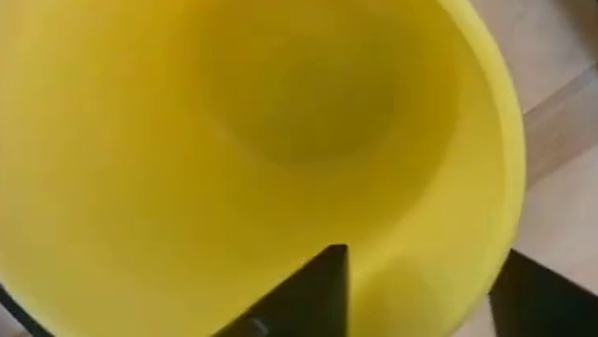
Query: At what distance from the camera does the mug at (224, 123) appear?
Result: Approximately 16.5 cm
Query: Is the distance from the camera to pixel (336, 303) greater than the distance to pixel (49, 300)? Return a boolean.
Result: False
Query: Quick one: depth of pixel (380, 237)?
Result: Approximately 13.3 cm
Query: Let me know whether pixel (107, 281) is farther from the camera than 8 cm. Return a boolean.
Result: True
